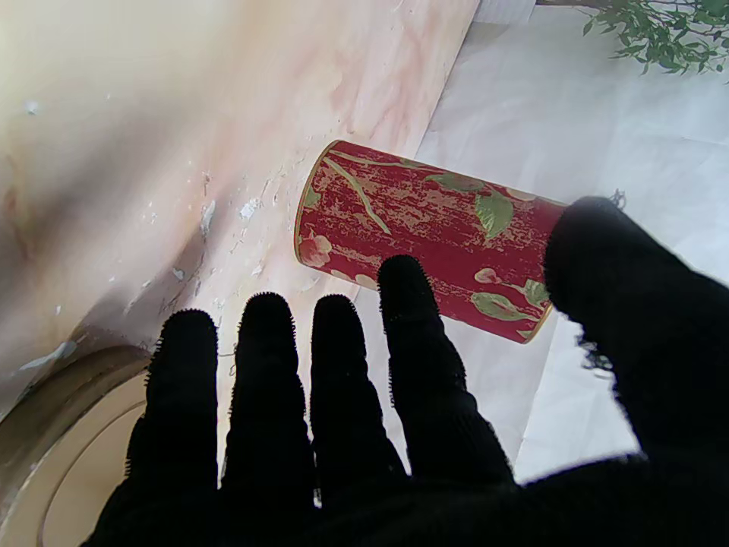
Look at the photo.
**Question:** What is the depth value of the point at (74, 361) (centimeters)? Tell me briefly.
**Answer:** It's roughly 14.0 centimetres from the lens.

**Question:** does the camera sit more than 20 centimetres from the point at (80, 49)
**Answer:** no

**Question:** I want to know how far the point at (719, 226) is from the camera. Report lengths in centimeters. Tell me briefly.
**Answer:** Maybe 51.9 centimetres.

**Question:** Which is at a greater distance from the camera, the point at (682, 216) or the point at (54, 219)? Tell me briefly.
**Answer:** The point at (682, 216) is farther.

